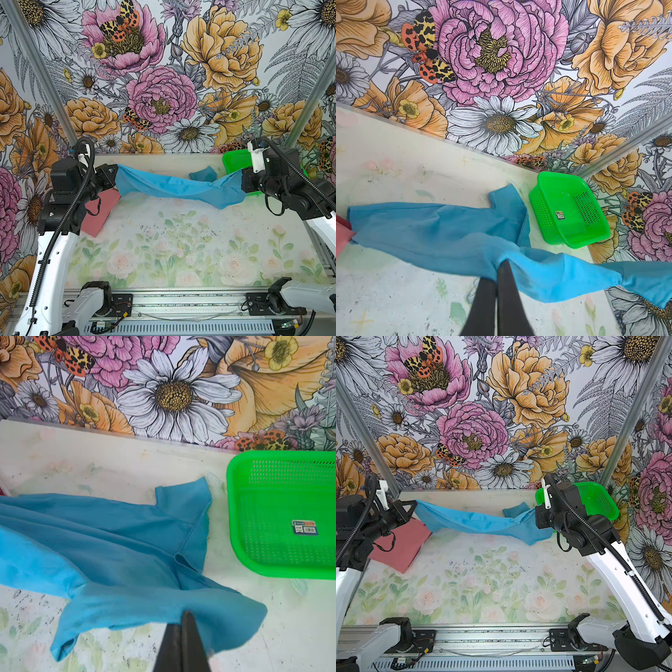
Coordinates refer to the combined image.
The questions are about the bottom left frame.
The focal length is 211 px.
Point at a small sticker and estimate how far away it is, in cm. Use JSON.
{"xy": [304, 527], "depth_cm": 49.5}
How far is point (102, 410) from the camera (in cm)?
64.5
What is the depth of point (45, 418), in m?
0.730
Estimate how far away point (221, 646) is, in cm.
10.4
